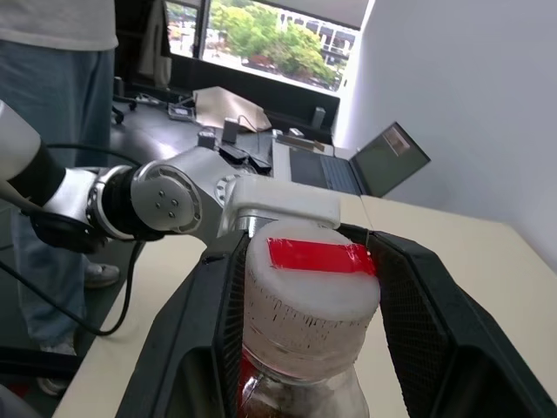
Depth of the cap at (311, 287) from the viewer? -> 8.4 cm
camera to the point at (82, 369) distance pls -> 32.2 cm
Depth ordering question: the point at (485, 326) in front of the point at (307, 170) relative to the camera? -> yes
